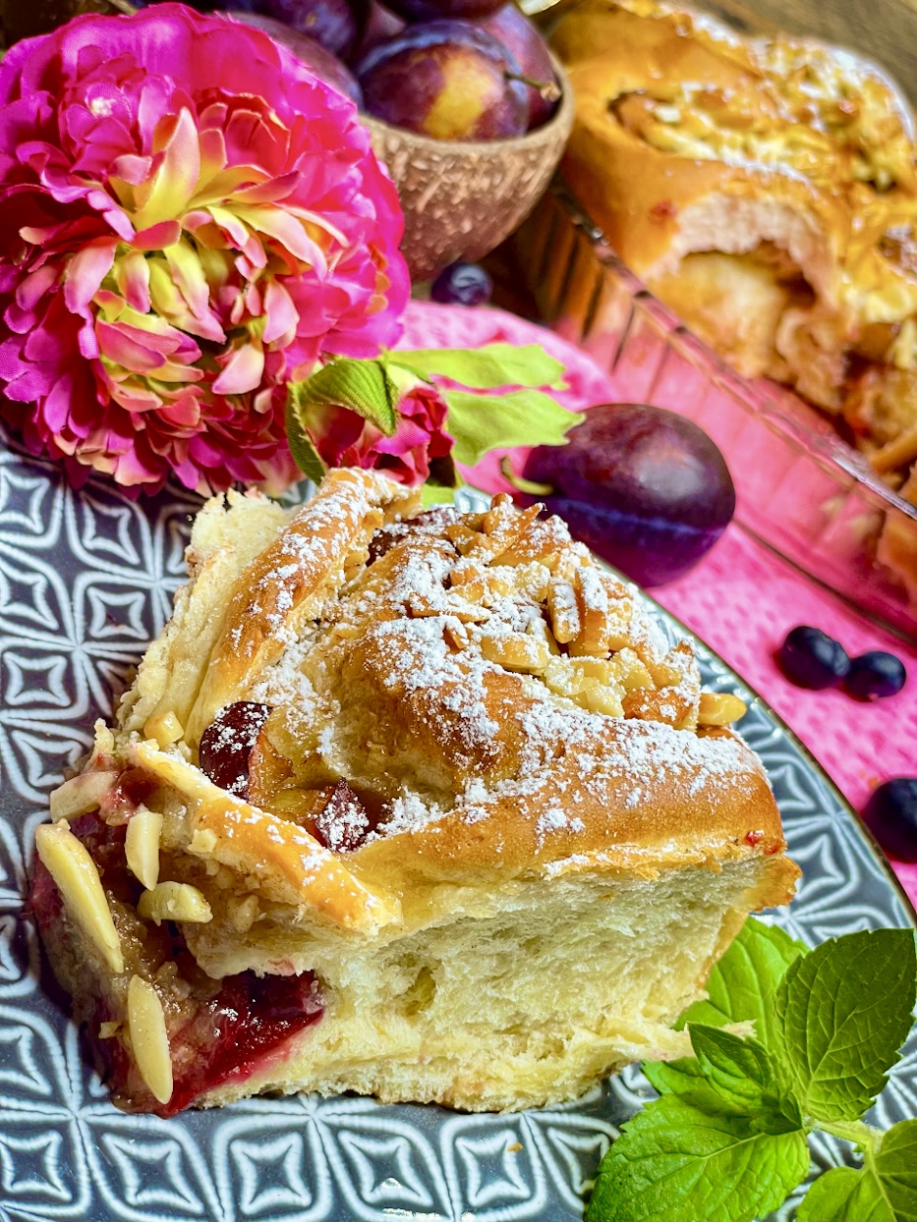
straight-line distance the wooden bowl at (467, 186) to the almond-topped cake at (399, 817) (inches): 7.5
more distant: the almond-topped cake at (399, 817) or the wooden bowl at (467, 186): wooden bowl
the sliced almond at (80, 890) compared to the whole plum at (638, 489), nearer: sliced almond
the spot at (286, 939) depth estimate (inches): 10.0
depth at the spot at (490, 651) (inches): 10.8
